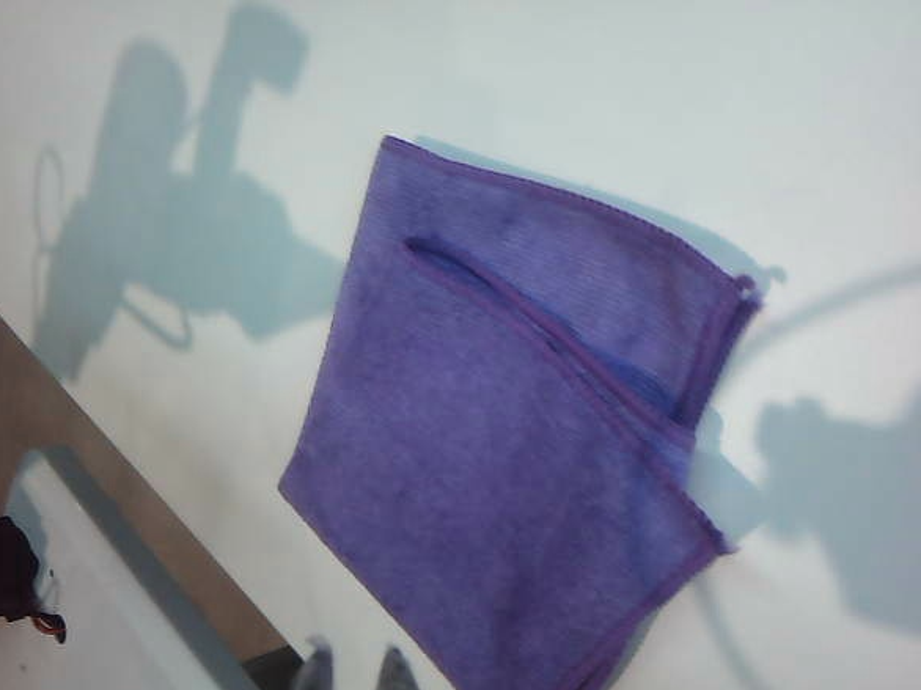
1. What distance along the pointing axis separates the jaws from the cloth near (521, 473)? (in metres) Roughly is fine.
0.12 meters
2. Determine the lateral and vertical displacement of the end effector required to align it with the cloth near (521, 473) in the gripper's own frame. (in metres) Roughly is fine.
right by 0.04 meters, down by 0.07 meters
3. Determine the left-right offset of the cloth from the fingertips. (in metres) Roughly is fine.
right by 0.04 meters
